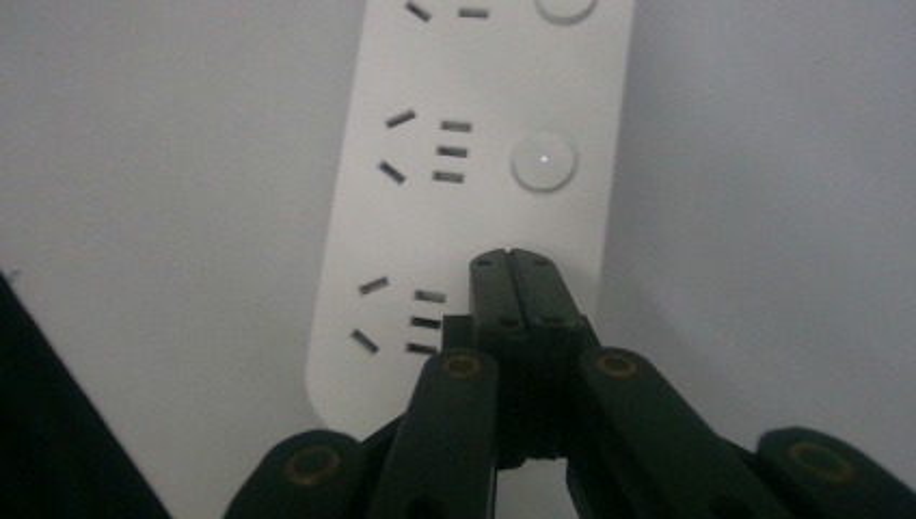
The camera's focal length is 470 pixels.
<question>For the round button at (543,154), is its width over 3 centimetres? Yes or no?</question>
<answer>No.</answer>
